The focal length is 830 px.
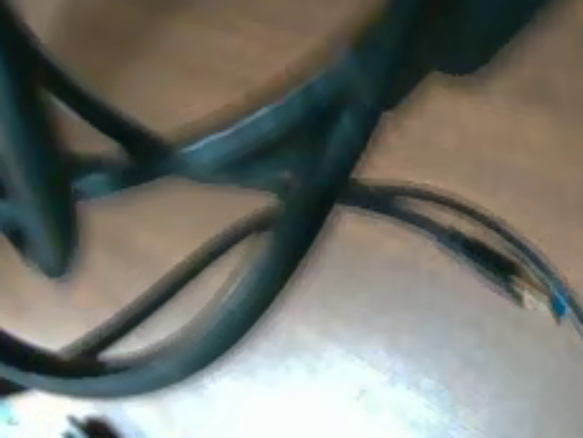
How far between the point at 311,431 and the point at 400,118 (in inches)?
7.43

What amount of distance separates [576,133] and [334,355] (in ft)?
0.621

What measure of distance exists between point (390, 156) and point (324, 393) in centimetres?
14.2

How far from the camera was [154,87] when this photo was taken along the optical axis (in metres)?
0.728

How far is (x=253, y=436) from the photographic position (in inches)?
20.47

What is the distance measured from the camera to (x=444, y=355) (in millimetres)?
416

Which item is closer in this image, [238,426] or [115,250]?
[238,426]

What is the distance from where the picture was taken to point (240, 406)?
0.536 metres

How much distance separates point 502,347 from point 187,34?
0.425 m

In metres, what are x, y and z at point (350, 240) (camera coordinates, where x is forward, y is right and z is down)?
(0.492, 0.036, 0.013)

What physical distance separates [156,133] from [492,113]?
343 mm

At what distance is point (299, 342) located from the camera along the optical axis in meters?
0.505

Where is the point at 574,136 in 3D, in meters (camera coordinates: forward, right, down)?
(0.385, 0.137, -0.040)

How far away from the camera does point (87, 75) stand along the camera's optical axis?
0.834 m

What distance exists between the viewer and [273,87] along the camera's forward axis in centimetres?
59.1

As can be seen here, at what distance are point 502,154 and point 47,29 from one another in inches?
25.40

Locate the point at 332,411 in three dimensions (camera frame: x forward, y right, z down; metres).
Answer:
(0.470, 0.024, 0.109)

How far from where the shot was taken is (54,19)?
36.52 inches

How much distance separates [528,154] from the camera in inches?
15.90
